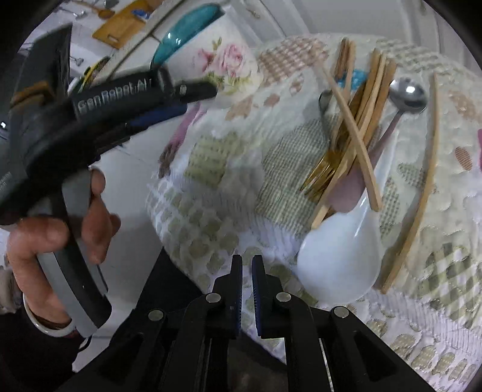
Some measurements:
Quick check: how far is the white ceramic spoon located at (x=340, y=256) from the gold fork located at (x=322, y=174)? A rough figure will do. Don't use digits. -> fifty-eight millimetres
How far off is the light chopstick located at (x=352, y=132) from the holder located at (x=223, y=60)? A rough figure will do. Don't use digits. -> one hundred fifty-three millimetres
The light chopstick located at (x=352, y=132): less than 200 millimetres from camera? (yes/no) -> yes
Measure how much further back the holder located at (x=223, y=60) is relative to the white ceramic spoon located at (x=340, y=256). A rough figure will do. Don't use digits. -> forty-eight millimetres
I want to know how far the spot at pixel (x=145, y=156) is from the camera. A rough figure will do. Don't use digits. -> six hundred ten millimetres
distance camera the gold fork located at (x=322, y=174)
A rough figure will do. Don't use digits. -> one hundred twenty-three millimetres
